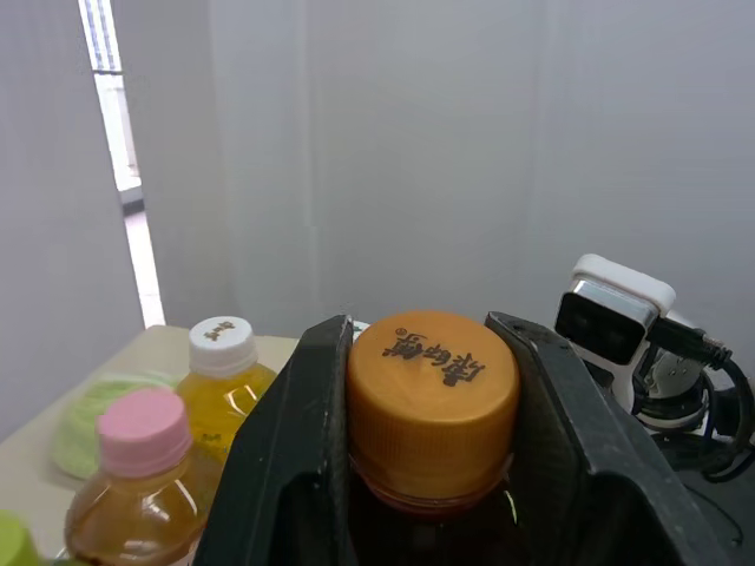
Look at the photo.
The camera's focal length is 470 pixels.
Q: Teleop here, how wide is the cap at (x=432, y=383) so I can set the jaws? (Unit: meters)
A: Probably around 0.027 meters.
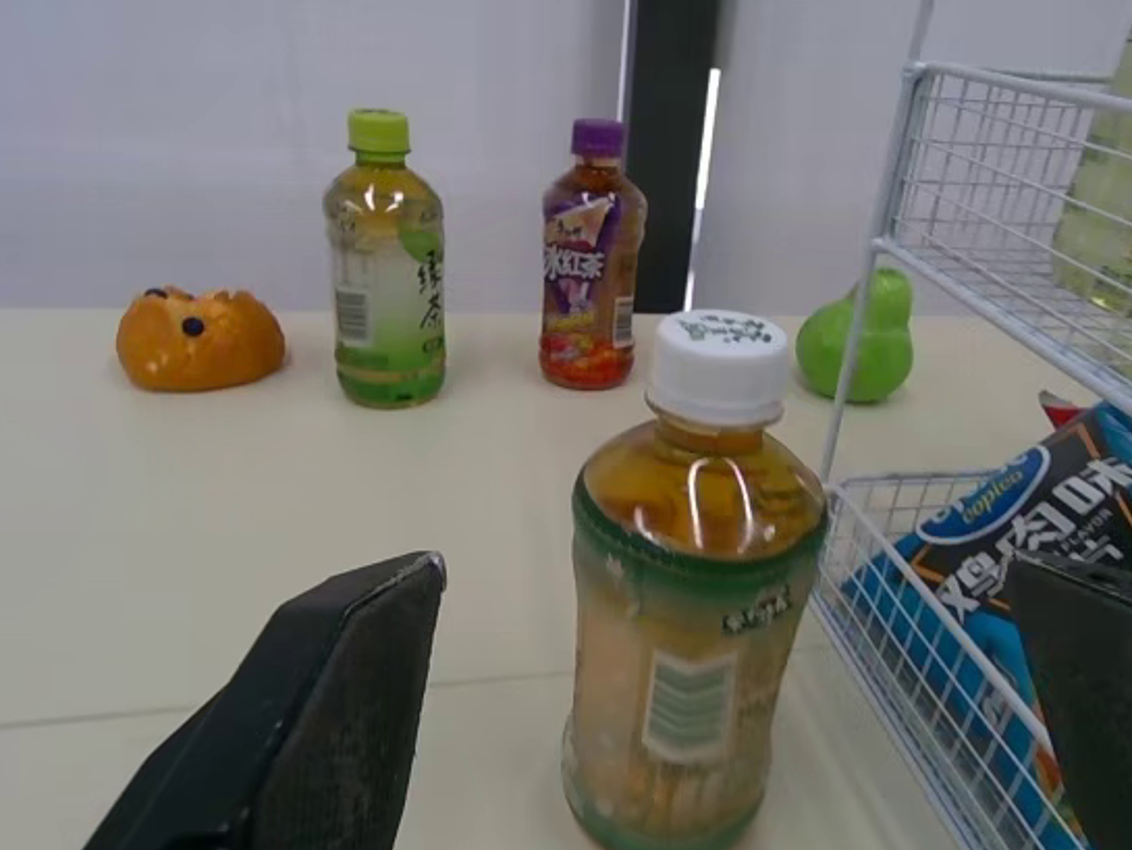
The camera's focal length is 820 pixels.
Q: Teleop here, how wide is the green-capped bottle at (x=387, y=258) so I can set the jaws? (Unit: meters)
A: Probably around 0.059 meters.
